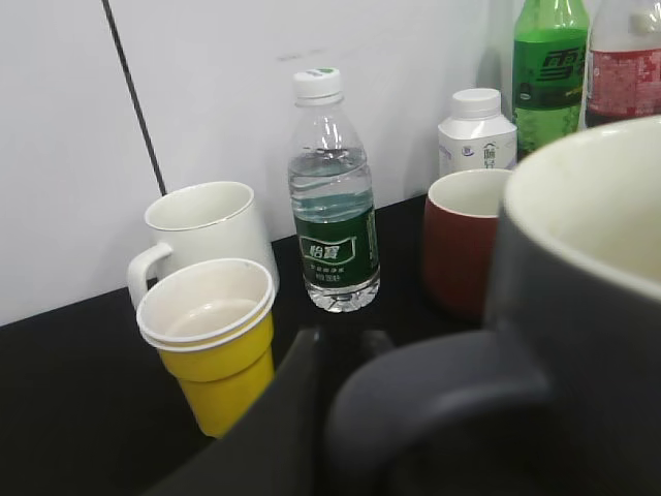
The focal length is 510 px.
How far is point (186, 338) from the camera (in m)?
0.24
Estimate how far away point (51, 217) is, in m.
0.40
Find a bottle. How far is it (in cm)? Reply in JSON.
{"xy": [328, 171], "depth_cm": 32.8}
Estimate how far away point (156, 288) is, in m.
0.28
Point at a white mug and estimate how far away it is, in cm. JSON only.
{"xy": [182, 214], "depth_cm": 39.3}
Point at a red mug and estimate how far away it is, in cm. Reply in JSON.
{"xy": [476, 190], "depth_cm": 37.2}
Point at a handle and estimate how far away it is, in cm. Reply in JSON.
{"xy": [138, 268], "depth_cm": 32.6}
